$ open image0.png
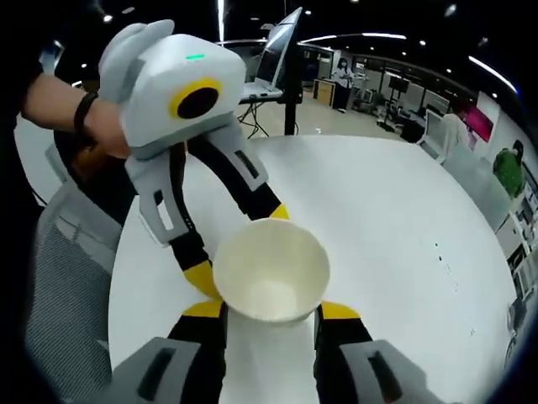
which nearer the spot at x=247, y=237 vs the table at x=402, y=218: spot at x=247, y=237
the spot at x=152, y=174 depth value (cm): 10.0
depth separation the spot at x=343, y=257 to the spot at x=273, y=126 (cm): 214.2
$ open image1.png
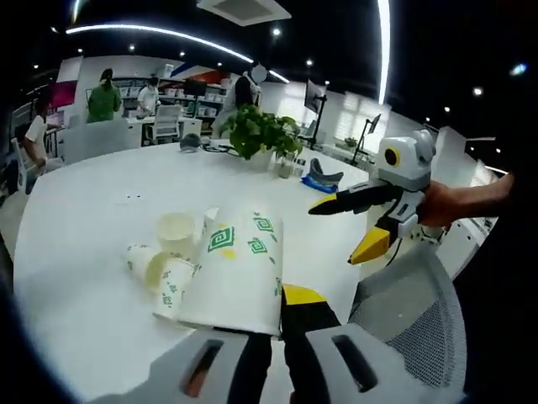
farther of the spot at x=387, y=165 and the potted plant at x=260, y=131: potted plant at x=260, y=131
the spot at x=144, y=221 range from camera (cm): 35.3
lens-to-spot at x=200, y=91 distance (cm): 315.2
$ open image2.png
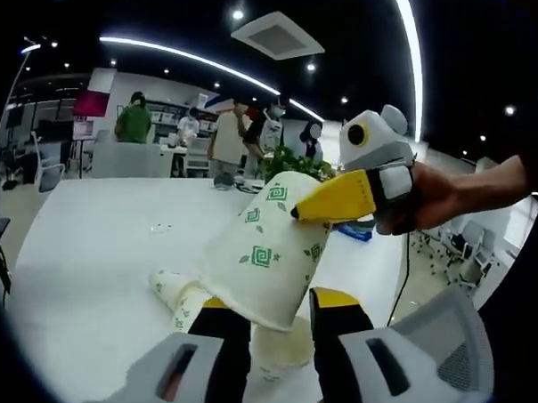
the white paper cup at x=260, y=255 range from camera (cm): 8.7
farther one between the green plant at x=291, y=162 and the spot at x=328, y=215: green plant at x=291, y=162
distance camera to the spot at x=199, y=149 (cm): 284.1
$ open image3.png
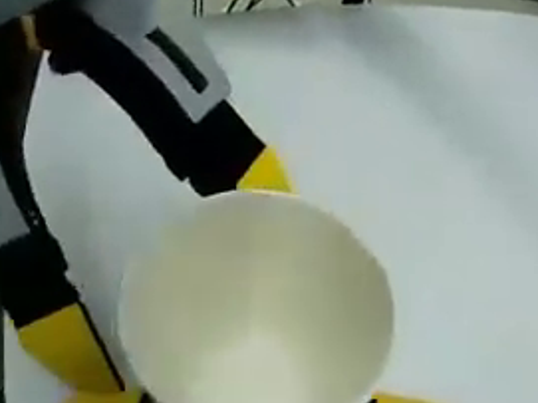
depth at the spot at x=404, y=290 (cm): 23.9
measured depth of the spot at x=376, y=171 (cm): 30.8
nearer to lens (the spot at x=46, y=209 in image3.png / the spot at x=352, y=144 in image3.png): spot at x=46, y=209 in image3.png
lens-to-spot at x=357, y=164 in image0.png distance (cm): 42.3
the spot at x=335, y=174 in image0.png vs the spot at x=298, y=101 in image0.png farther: spot at x=298, y=101 in image0.png
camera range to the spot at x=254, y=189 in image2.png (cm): 120.4
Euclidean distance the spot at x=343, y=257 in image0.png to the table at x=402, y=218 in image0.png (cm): 18.9
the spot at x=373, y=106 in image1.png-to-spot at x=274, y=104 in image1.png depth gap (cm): 111.2
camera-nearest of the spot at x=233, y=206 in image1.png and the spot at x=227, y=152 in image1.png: spot at x=233, y=206 in image1.png
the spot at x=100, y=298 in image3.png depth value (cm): 22.5
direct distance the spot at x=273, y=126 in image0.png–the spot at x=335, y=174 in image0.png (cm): 234.5
